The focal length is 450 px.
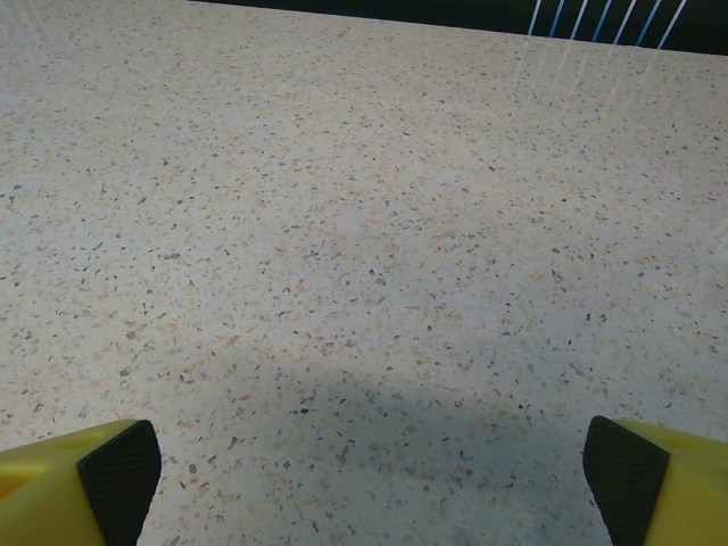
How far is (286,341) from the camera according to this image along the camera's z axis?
188mm

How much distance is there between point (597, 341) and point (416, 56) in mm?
258

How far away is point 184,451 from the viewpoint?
16.0cm

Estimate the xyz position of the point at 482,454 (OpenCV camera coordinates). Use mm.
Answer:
(43, 65, 162)

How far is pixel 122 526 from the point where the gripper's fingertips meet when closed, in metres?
0.049

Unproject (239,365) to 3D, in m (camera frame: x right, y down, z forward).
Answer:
(-0.051, 0.036, 0.181)

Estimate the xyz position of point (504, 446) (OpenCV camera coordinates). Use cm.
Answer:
(5.1, 6.2, 16.4)

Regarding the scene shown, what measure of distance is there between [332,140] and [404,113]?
56mm

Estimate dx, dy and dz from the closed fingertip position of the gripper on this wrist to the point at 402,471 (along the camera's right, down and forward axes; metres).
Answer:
(0.012, 0.034, 0.064)

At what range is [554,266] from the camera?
0.218 meters

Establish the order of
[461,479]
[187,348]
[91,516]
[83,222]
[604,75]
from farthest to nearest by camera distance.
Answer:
1. [604,75]
2. [83,222]
3. [187,348]
4. [461,479]
5. [91,516]

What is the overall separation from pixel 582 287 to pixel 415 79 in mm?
199

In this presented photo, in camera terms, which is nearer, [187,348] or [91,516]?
[91,516]

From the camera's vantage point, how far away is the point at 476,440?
165 mm

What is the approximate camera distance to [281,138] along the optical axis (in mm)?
275

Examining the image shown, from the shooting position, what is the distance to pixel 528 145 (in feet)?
0.910

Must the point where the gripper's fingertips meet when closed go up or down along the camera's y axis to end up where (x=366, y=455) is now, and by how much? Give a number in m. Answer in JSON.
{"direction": "down", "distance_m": 0.030}

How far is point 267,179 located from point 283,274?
7.0 centimetres

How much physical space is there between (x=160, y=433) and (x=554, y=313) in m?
0.170

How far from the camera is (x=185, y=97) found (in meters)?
0.301

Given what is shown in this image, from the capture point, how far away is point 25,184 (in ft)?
0.802

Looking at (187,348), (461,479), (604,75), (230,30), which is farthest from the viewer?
(230,30)

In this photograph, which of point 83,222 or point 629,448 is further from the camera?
point 83,222

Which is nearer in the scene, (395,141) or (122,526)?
(122,526)

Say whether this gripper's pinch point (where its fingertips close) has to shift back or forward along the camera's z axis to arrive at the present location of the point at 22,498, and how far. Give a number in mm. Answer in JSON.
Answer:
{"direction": "back", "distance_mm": 32}

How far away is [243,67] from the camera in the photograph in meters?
0.327

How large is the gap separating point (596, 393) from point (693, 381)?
0.043 meters
